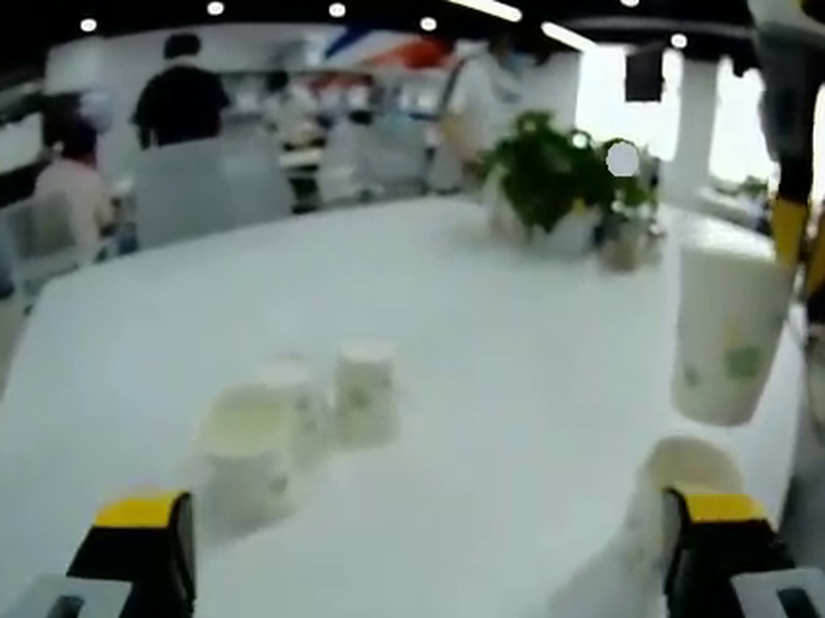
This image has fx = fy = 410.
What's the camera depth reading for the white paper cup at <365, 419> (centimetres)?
It's 33.9 cm away.

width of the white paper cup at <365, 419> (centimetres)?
Around 4.9 cm across.

